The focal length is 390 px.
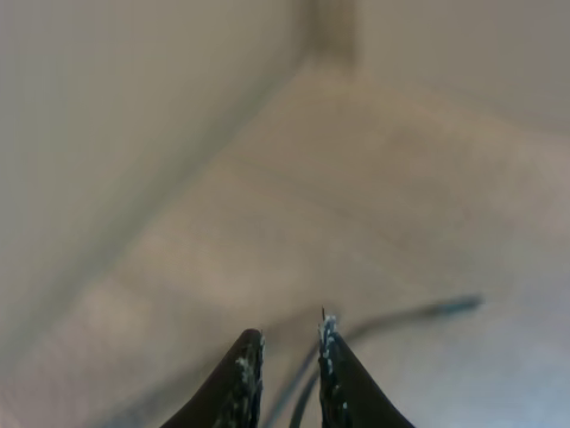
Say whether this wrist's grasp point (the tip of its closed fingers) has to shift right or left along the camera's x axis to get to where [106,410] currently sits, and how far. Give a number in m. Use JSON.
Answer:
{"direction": "left", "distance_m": 0.113}

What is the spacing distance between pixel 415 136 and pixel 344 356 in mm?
278

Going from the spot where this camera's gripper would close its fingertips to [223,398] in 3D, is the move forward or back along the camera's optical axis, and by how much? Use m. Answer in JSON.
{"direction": "back", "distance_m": 0.033}

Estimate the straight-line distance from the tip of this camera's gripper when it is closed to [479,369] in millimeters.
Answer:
174

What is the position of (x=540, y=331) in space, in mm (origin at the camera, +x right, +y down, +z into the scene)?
(152, 70, 223)

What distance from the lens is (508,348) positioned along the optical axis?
0.724 ft

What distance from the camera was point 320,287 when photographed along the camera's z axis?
0.26 metres

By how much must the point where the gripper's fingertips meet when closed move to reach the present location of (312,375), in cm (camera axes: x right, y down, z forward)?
(1.5, 6.3, 13.7)

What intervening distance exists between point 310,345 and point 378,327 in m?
0.04

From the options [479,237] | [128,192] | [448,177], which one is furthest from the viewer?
[128,192]

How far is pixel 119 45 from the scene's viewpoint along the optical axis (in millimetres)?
256

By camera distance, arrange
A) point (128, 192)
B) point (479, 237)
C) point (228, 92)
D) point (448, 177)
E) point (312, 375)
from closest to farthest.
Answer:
point (312, 375) < point (479, 237) < point (448, 177) < point (128, 192) < point (228, 92)

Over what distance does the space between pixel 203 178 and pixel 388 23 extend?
7.95 inches

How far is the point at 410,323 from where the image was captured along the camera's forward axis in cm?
23.8

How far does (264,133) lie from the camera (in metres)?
0.35

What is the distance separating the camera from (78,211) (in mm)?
287

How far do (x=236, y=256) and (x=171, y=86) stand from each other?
141mm

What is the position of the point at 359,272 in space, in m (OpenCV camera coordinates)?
(0.051, 0.040, 0.263)

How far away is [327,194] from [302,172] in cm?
3.1

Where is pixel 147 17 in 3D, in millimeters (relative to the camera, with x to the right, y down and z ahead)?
(-92, -133, 262)

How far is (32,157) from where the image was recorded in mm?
245

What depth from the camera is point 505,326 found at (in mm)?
227

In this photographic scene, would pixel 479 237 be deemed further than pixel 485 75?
No

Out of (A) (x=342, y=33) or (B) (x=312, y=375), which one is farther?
(A) (x=342, y=33)

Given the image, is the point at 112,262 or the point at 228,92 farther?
the point at 228,92

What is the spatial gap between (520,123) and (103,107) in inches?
12.44

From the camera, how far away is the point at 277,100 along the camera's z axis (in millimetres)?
374
